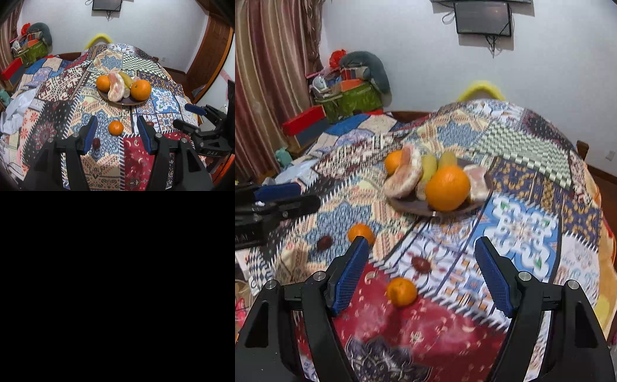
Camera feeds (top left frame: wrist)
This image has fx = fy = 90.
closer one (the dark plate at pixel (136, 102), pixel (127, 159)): pixel (127, 159)
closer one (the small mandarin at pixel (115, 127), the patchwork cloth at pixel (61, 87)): the small mandarin
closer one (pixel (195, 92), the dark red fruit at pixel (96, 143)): the dark red fruit at pixel (96, 143)
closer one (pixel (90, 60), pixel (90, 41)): pixel (90, 60)
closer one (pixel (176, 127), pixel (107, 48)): pixel (176, 127)
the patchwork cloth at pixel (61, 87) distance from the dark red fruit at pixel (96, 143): 24 centimeters
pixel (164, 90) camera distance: 36 centimeters
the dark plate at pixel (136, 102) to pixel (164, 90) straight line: 17 centimeters
